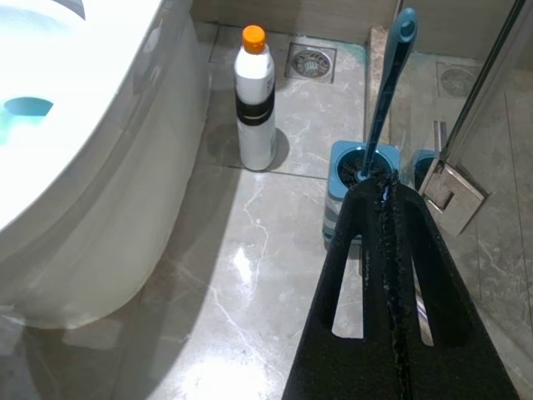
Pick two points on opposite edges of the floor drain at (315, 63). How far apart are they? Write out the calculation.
Actual size ≈ 9.9 cm
Edges: (287, 59), (334, 66)
Apparent size = √((334 − 287)² + (66 − 59)²) = 48 px
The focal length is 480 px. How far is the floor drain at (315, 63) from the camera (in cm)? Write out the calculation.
Depth = focal length × actual size / apparent size = 480 × 9.9 / 48 = 99.0 cm
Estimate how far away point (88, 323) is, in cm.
70.5
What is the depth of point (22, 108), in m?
0.63
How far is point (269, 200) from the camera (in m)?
0.85
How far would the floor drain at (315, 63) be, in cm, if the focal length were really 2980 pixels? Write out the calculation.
Depth = focal length × actual size / apparent size = 2980 × 9.9 / 48 = 614.6 cm
